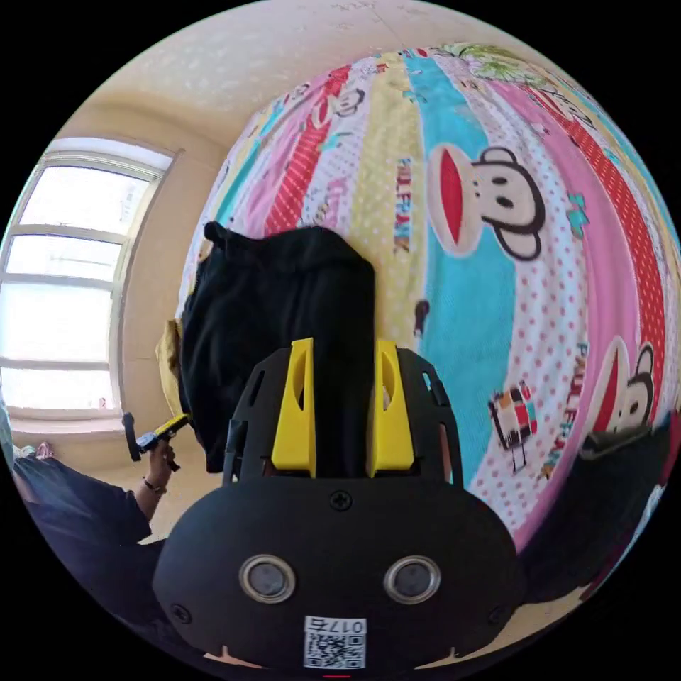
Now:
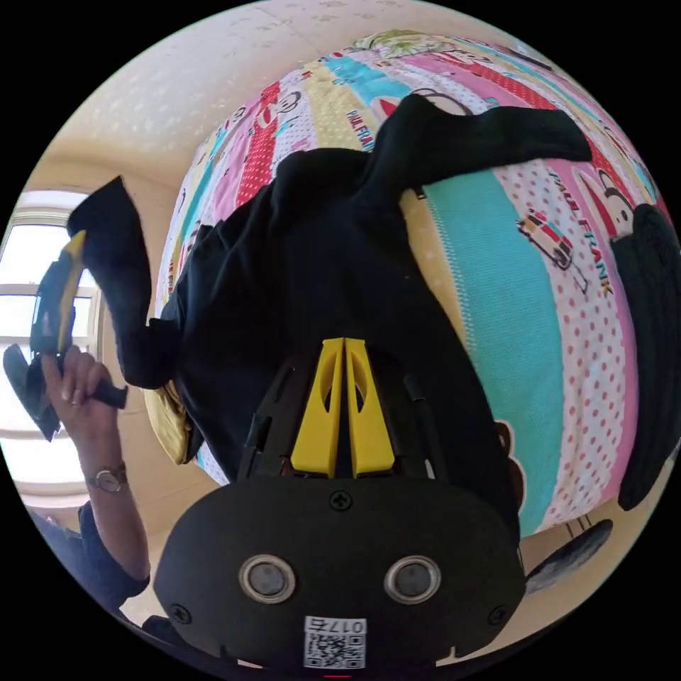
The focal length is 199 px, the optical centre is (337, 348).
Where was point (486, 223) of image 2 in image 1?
[461, 388]
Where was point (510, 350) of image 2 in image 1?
hidden
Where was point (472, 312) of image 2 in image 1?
hidden
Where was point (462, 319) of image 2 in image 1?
hidden
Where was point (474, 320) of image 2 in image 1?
hidden
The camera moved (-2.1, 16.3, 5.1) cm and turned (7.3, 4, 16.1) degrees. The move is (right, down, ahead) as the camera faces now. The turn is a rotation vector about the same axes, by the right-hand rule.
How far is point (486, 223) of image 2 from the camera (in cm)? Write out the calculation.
In image 1: (461, 388)
Lens distortion: too large to triangulate
Estimated depth ≈ 15.1 cm
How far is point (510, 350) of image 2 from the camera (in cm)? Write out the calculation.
In image 1: hidden, so can't triangulate
Estimated depth ≈ 14.3 cm
